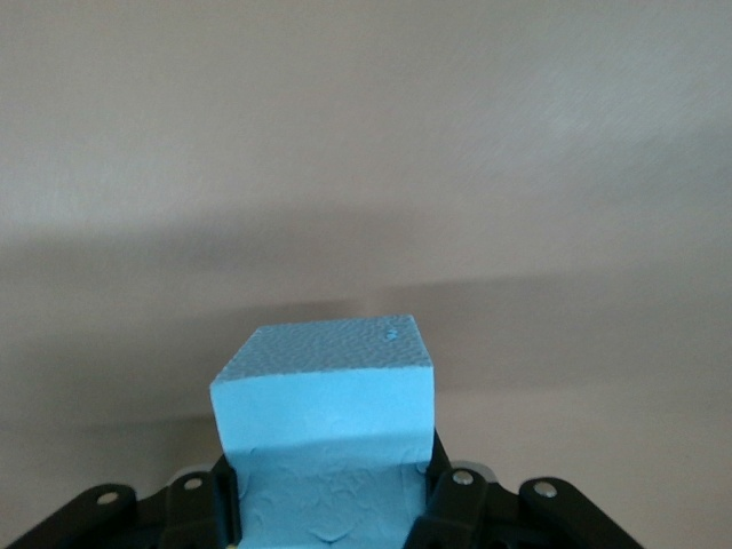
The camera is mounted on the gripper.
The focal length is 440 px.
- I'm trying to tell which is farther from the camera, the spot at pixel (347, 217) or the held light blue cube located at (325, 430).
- The spot at pixel (347, 217).
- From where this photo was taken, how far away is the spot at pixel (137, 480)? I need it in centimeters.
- 27.8cm.
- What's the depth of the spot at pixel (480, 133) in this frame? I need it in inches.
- 8.6in.
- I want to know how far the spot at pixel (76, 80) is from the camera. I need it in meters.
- 0.231m.
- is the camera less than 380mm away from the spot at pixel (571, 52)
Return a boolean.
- True
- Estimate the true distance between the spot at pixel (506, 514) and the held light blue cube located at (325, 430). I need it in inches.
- 1.9in.
